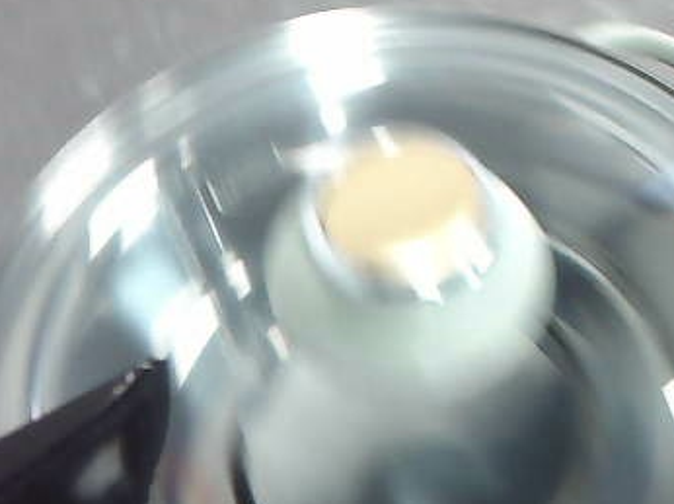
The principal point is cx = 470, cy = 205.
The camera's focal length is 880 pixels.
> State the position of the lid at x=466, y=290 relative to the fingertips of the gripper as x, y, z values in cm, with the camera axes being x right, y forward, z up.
(-0.1, 8.9, 0.5)
